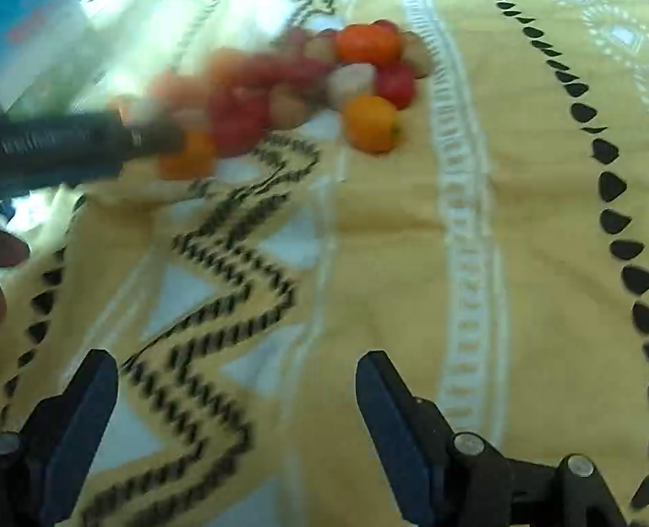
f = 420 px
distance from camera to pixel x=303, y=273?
189 mm.
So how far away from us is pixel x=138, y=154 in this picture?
147 mm.
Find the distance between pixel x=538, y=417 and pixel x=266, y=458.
99 mm.
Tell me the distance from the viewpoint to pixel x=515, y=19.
277 mm.
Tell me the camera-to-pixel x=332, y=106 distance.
263 mm.
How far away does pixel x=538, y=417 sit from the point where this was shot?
134 mm.
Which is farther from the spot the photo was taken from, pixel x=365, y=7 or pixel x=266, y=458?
Pixel x=365, y=7.
